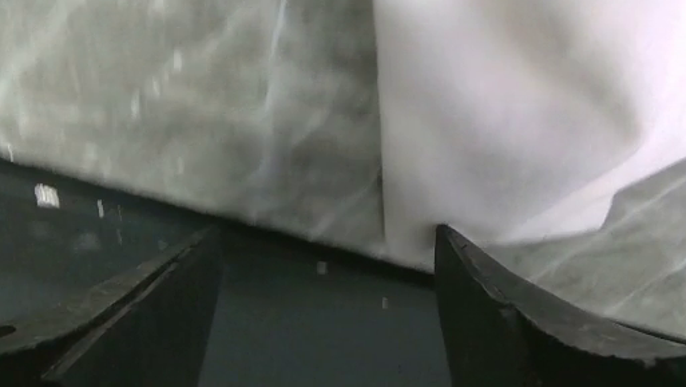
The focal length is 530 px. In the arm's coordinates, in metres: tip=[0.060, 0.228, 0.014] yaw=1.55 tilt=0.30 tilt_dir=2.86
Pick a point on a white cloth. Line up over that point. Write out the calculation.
White cloth: pixel (570, 34)
Going straight down, the gripper lands at: (325, 226)
Offset right in the image ≈ 0.061 m
Offset up in the image ≈ 0.056 m
Image right, in the arm's axes = (cos(yaw), sin(yaw)) = (cos(1.55), sin(1.55)) = (0.021, 1.000)
Image up, in the arm's axes = (-sin(yaw), cos(yaw)) = (-1.000, 0.021)
Move = offset right * image right + offset up * image up = 0.061 * (0.021, 1.000) + 0.056 * (-1.000, 0.021) = (-0.055, 0.062) m
Target = tip + move = (0.060, 0.228) + (-0.055, 0.062) = (0.005, 0.290) m
Distance to move = sqrt((-0.055)^2 + 0.062^2) = 0.083 m
Lined up to begin with (within 0.02 m)? 0.083 >= 0.02, so no
